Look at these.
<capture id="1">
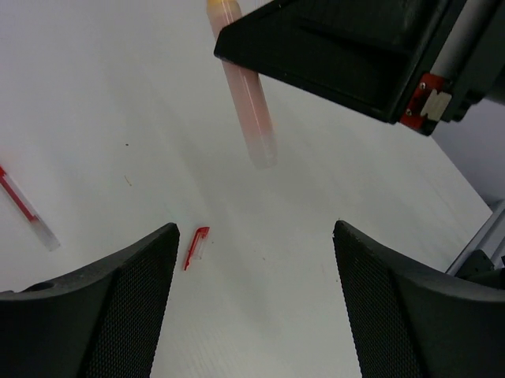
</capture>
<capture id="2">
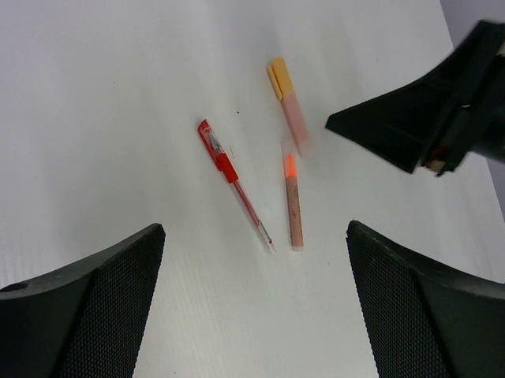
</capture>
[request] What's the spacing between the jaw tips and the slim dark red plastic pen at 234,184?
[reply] roughly 159 millimeters
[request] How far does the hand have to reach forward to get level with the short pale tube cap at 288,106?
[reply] roughly 213 millimeters
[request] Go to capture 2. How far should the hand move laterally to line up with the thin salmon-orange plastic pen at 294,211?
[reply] right: 42 millimeters
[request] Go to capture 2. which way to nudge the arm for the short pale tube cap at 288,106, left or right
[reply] right
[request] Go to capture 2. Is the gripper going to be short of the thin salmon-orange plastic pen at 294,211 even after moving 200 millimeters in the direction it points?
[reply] no
